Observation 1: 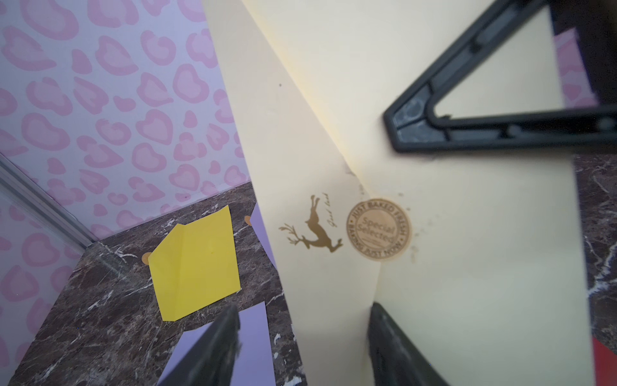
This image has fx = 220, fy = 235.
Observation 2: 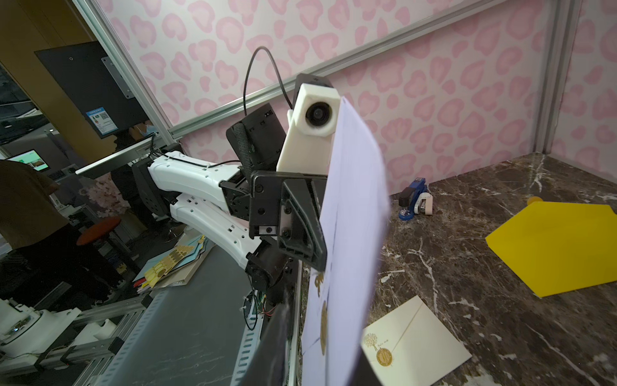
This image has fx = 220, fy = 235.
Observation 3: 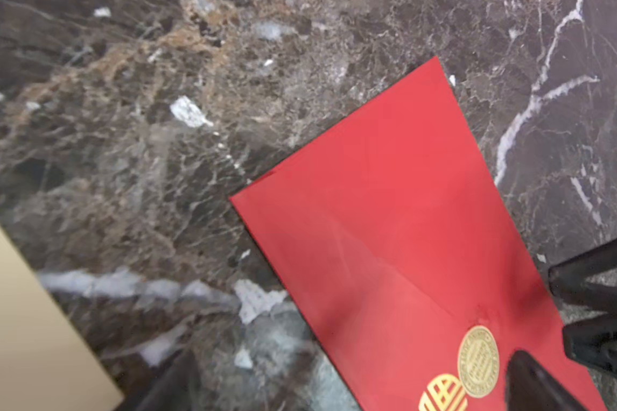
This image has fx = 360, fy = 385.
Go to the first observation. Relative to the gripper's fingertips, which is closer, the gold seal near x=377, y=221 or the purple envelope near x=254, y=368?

The gold seal.

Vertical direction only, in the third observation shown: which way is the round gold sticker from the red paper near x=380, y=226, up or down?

Down.

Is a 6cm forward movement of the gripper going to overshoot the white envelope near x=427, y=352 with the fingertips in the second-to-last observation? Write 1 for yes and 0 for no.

0

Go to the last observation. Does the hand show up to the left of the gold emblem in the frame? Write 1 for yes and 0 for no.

1

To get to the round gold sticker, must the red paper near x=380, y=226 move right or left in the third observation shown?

Right.

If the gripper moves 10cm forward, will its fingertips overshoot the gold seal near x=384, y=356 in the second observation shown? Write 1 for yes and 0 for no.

0

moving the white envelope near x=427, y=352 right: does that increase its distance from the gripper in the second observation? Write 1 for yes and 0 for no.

1

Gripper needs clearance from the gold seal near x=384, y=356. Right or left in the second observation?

Left.

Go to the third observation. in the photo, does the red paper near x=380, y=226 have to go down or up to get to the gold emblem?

Down.

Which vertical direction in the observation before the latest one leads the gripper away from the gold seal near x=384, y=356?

Up.

